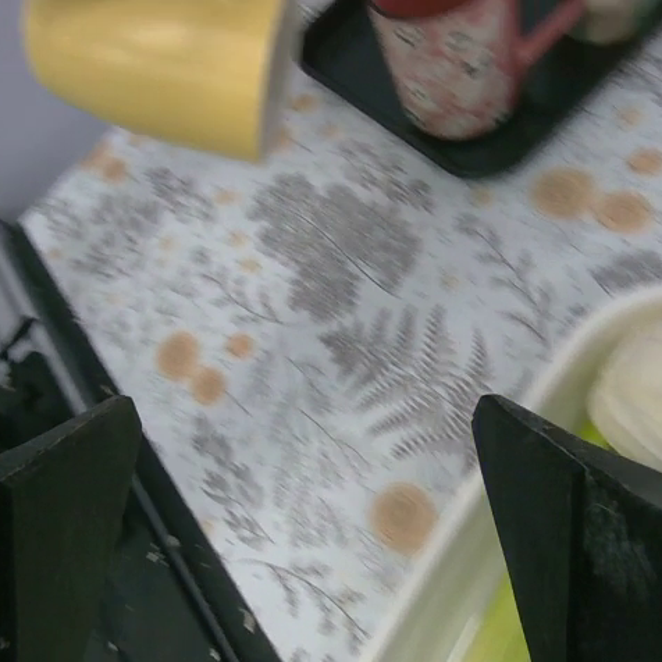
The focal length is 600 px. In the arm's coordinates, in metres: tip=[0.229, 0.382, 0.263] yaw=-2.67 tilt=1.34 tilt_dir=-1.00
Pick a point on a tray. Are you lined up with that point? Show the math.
Tray: at (341, 60)
Going straight down, the gripper lands at: (443, 509)
Offset right in the image ≈ -0.058 m
Offset up in the image ≈ 0.386 m
Image right, in the arm's axes = (cos(yaw), sin(yaw)) = (cos(-2.67), sin(-2.67)) = (-0.891, -0.454)
Image up, in the arm's axes = (-sin(yaw), cos(yaw)) = (0.454, -0.891)
Move = offset right × image right + offset up × image up = -0.058 × (-0.891, -0.454) + 0.386 × (0.454, -0.891) = (0.227, -0.318) m
Target = tip + move = (0.229, 0.382) + (0.227, -0.318) = (0.456, 0.064) m
Length of the move = √(0.227² + (-0.318)²) = 0.391 m
Lined up (within 0.02 m)? 0.391 ≥ 0.02, so no
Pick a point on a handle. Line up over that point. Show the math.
Handle: at (534, 43)
Going straight down, the gripper lands at: (443, 509)
Offset right in the image ≈ 0.088 m
Offset up in the image ≈ 0.296 m
Image right, in the arm's axes = (cos(yaw), sin(yaw)) = (cos(-2.67), sin(-2.67)) = (-0.891, -0.454)
Image up, in the arm's axes = (-sin(yaw), cos(yaw)) = (0.454, -0.891)
Move = offset right × image right + offset up × image up = 0.088 × (-0.891, -0.454) + 0.296 × (0.454, -0.891) = (0.056, -0.304) m
Target = tip + move = (0.229, 0.382) + (0.056, -0.304) = (0.285, 0.078) m
Length of the move = √(0.056² + (-0.304)²) = 0.309 m
Lined up to begin with (within 0.02 m)? 0.309 ≥ 0.02, so no
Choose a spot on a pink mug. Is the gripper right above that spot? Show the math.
Pink mug: at (461, 56)
Going straight down, the gripper lands at: (443, 509)
Offset right in the image ≈ 0.042 m
Offset up in the image ≈ 0.261 m
Image right, in the arm's axes = (cos(yaw), sin(yaw)) = (cos(-2.67), sin(-2.67)) = (-0.891, -0.454)
Image up, in the arm's axes = (-sin(yaw), cos(yaw)) = (0.454, -0.891)
Move = offset right × image right + offset up × image up = 0.042 × (-0.891, -0.454) + 0.261 × (0.454, -0.891) = (0.081, -0.252) m
Target = tip + move = (0.229, 0.382) + (0.081, -0.252) = (0.310, 0.130) m
Length of the move = √(0.081² + (-0.252)²) = 0.265 m
Lined up (within 0.02 m)? 0.265 ≥ 0.02, so no
